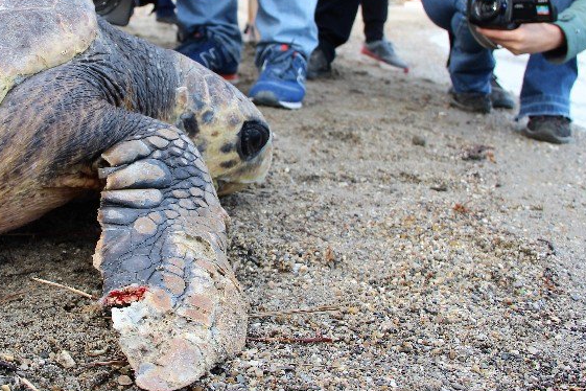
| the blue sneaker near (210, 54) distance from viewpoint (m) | 2.29 |
